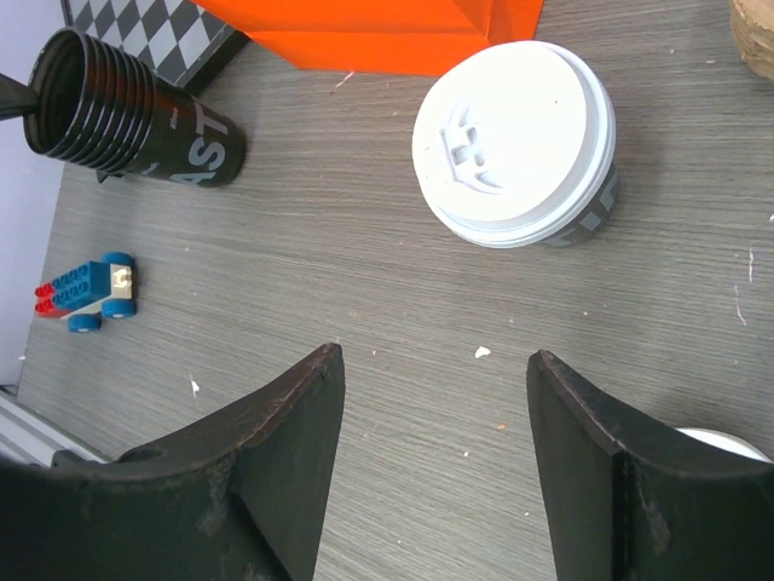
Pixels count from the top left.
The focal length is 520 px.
**Question:** Edge to edge, how wide is the white sip lid located at (x=513, y=136)? Reply in plain English.
**Answer:** Approximately 86 millimetres.

